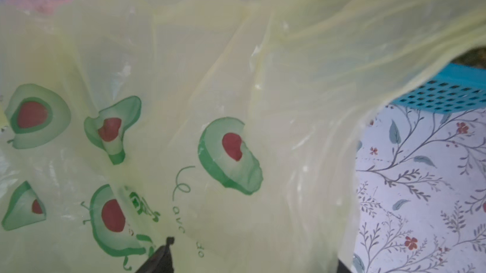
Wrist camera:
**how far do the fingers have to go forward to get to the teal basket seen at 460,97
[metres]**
roughly 0.142 m

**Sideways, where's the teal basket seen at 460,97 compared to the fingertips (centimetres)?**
22.3 cm to the right

